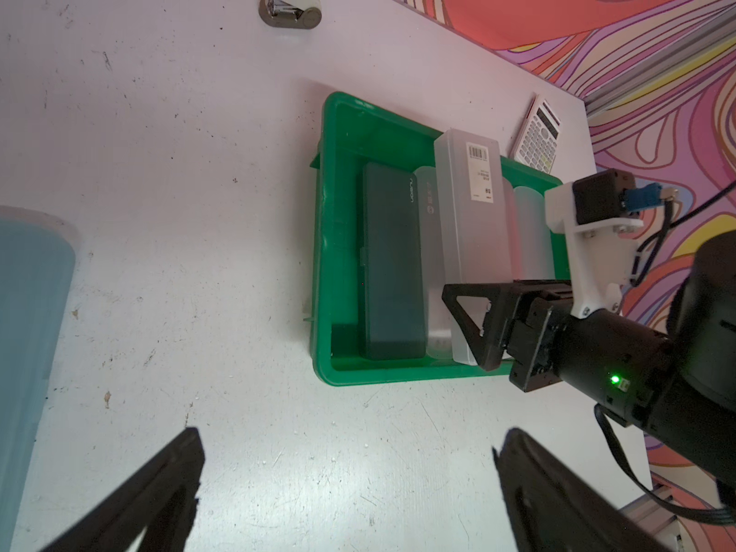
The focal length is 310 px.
The separation between the fingertips and the frosted case located at (475, 215) measures 25.9 cm.
